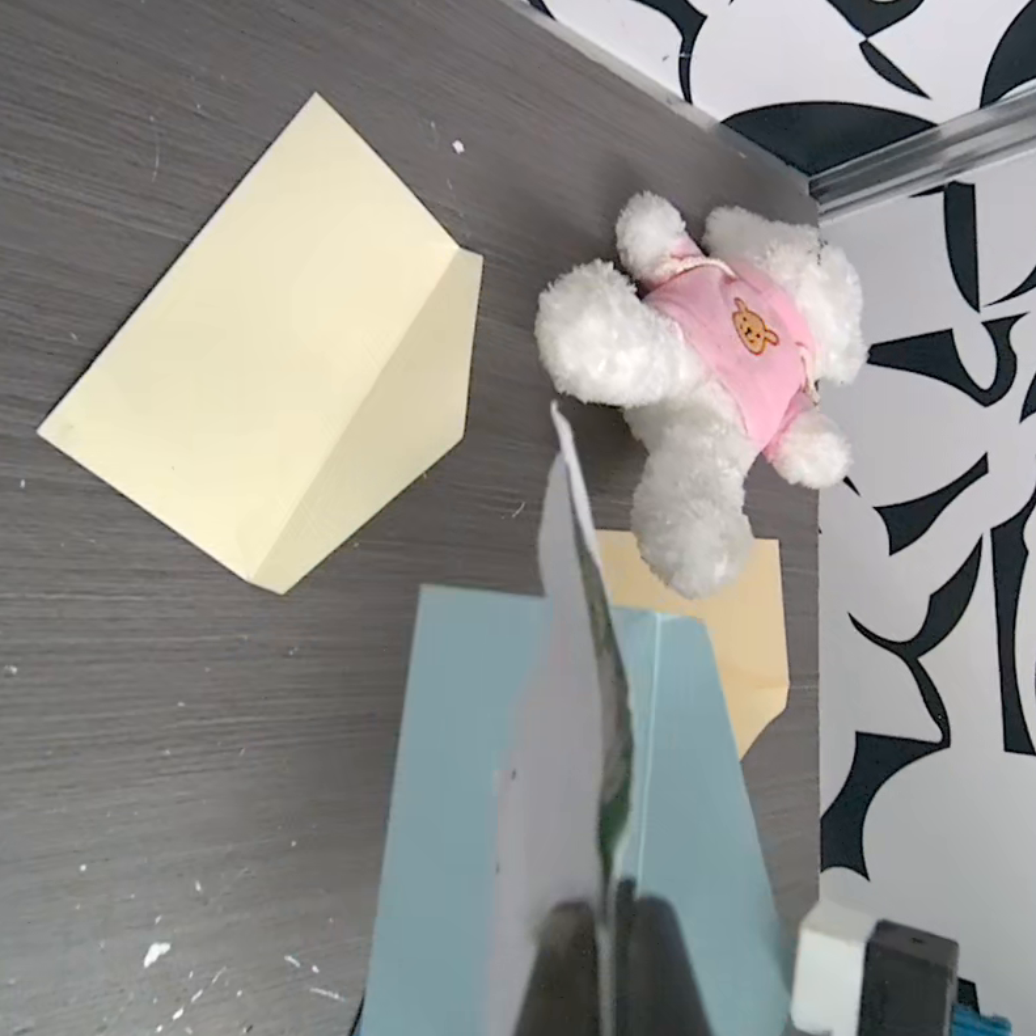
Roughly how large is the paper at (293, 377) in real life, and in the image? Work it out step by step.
Actual span ~ 21.9 cm
Edges: (170, 527), (429, 214)
Apparent span = sqrt((429 - 170)**2 + (527 - 214)**2) = 406 px
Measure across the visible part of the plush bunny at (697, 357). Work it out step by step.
Actual span ~ 20.3 cm
Edges: (611, 264), (817, 486)
Apparent span = sqrt((817 - 611)**2 + (486 - 264)**2) = 303 px
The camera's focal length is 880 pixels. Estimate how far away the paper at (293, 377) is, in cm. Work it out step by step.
Distance from the camera = focal length * actual span / apparent span = 880 * 21.9 / 406 = 47.5 cm
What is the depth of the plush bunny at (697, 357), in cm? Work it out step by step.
Distance from the camera = focal length * actual span / apparent span = 880 * 20.3 / 303 = 59.0 cm
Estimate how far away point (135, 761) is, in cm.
38.0
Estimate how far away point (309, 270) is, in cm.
45.9
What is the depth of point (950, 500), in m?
0.76
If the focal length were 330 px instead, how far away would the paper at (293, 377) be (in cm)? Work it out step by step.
Distance from the camera = focal length * actual span / apparent span = 330 * 21.9 / 406 = 17.8 cm
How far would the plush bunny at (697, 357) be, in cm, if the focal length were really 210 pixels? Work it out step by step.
Distance from the camera = focal length * actual span / apparent span = 210 * 20.3 / 303 = 14.1 cm
